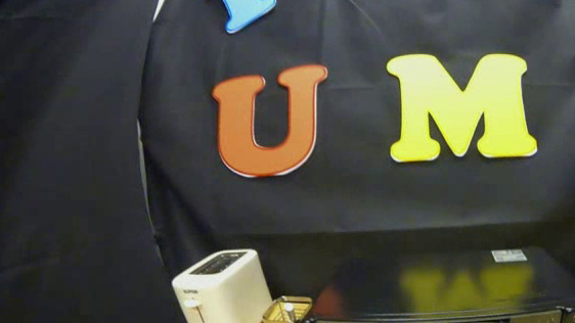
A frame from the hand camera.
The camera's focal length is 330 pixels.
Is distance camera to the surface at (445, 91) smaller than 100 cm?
yes
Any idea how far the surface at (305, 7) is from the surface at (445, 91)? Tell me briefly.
~49.3 cm
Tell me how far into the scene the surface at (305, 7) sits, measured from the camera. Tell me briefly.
86.7 cm or so.
